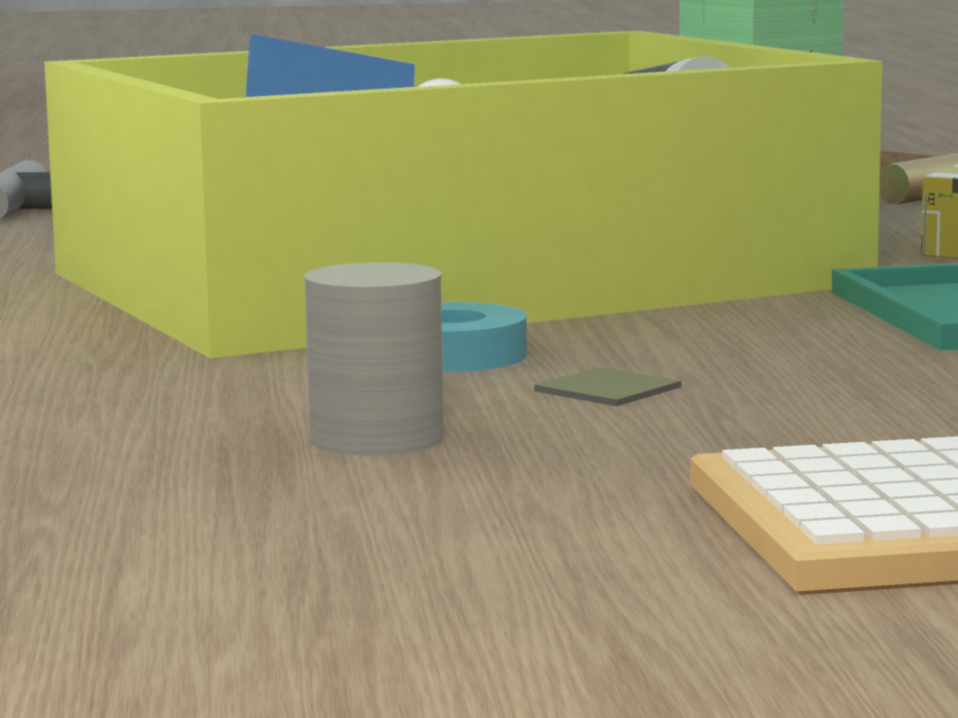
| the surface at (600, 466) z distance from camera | 90 centimetres |
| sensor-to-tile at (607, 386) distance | 102 centimetres |
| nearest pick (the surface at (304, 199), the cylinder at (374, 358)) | The cylinder at (374, 358) |
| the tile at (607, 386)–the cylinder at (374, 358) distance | 14 centimetres |
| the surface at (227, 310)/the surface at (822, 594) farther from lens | The surface at (227, 310) |
